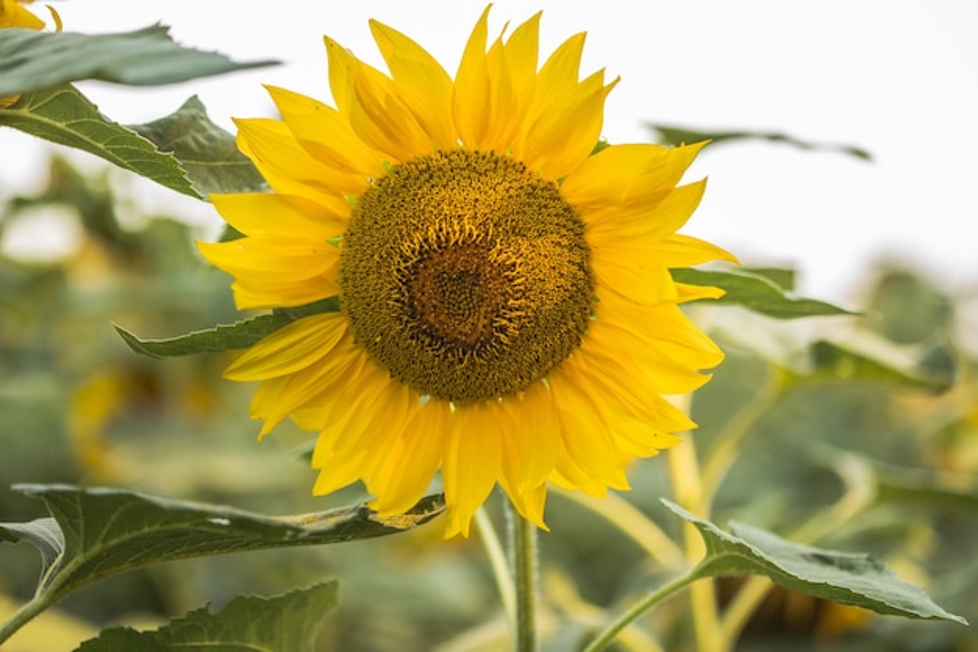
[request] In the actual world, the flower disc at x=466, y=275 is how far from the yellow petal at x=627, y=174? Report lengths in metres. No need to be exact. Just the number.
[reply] 0.08
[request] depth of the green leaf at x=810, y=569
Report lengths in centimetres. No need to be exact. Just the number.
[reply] 62
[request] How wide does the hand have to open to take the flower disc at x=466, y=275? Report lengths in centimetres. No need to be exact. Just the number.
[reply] 10
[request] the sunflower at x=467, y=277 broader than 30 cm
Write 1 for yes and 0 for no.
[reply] 0
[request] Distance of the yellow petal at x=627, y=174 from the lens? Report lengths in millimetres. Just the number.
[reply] 608
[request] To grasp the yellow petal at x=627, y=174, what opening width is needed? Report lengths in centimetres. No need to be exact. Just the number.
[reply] 2
